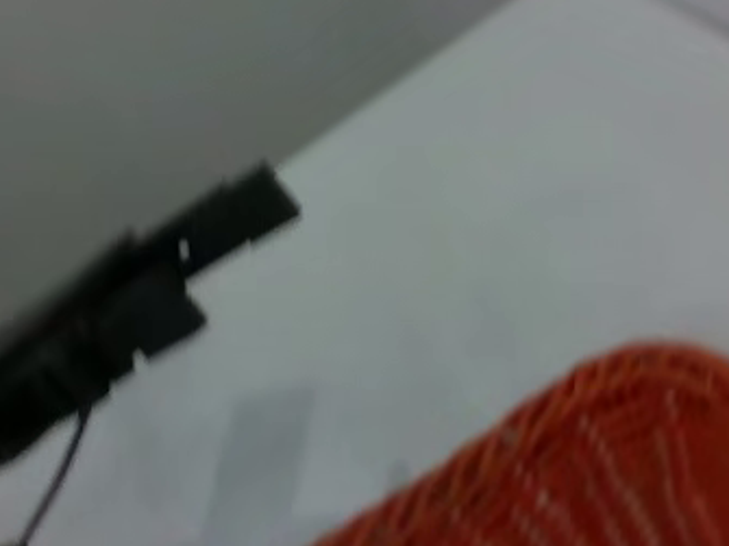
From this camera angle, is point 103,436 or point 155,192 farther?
point 155,192

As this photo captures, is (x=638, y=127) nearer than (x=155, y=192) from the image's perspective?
Yes

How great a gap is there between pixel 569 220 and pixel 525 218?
0.02 m

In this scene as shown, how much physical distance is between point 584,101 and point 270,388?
186 millimetres

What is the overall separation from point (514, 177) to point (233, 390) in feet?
0.49

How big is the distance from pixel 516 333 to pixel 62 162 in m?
0.39

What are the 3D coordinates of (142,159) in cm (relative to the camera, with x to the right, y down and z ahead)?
(-13.9, -7.1, 81.5)

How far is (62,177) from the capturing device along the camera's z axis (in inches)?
31.43

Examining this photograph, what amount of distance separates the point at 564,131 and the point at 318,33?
0.29 m

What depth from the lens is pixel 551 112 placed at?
58.1 cm

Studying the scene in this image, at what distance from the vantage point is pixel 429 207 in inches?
22.48

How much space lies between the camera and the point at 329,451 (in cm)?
51.8

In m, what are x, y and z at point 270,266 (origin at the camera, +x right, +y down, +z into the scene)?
(-0.043, -0.003, 0.598)

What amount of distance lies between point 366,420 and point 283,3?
364 mm

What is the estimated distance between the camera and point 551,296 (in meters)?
0.51

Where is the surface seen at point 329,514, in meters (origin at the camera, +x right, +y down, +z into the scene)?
(-0.013, 0.091, 0.500)

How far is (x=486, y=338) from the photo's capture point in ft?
1.68

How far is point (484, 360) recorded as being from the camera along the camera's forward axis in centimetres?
50.6

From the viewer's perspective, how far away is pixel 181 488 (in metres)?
0.55

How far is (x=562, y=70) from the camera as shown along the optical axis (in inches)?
23.51
